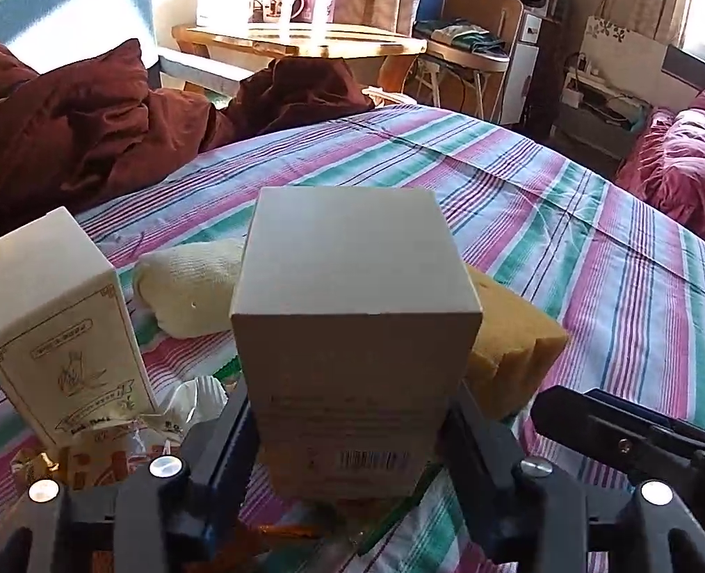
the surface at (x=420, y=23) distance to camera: 143 cm.
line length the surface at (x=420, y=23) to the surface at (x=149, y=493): 176 cm.
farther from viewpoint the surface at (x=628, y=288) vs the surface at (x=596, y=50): The surface at (x=596, y=50).
